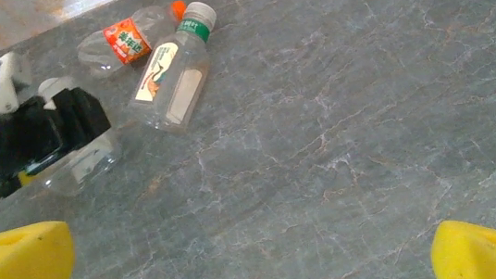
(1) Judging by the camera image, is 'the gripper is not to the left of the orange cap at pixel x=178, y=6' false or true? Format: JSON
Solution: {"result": "true"}
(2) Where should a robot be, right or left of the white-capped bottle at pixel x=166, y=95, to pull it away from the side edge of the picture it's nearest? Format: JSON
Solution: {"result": "right"}
